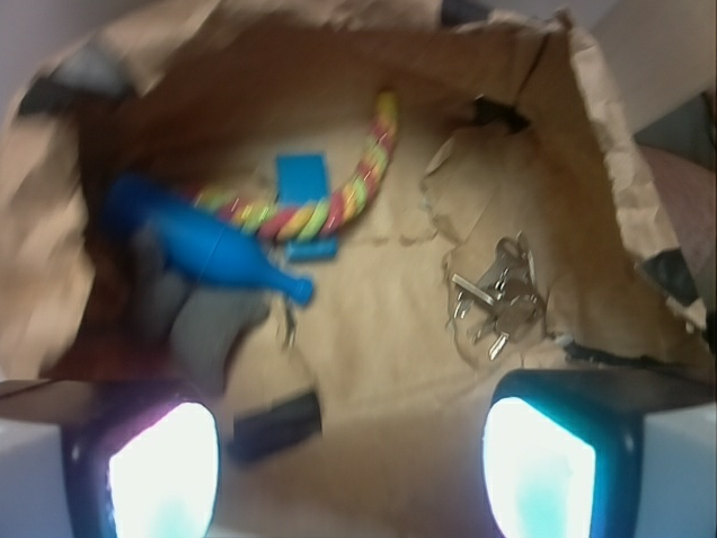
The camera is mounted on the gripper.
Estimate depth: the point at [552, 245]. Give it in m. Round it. 0.23 m
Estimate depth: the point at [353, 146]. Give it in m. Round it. 0.24 m
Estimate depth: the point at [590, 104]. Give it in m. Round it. 0.13 m
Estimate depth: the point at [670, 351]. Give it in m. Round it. 0.14 m
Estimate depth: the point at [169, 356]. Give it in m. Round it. 0.18 m
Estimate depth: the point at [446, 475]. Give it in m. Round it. 0.21 m
